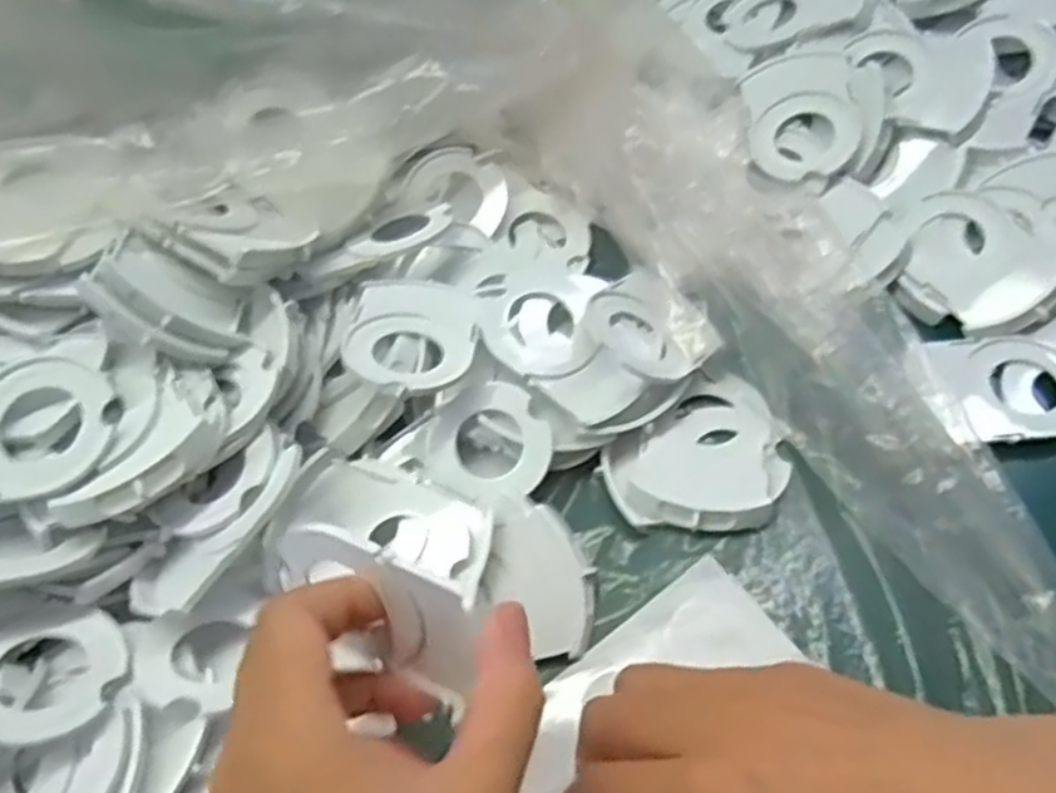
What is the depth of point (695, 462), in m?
0.358
